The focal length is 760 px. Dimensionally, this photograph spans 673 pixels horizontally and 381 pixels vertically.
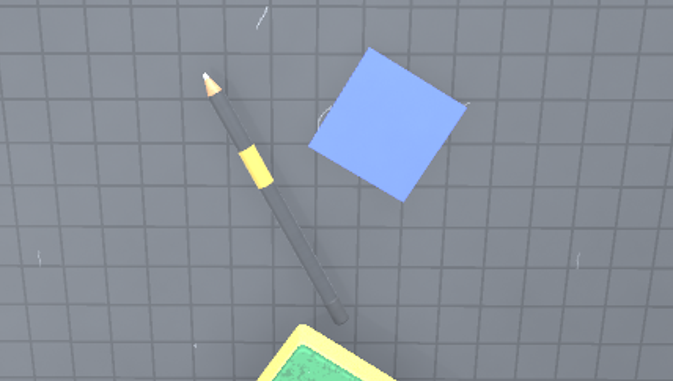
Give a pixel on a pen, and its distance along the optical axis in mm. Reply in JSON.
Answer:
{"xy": [275, 200], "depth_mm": 365}

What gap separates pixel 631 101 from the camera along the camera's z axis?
1.204ft

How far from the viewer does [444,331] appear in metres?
0.40

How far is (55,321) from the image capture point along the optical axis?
0.39 metres

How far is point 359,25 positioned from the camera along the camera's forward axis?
35.1cm

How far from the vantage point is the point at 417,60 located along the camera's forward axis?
14.05 inches

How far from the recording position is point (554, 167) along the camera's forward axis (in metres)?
0.37

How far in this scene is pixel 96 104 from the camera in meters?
0.36

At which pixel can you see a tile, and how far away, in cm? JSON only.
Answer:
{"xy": [387, 125], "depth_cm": 36.3}
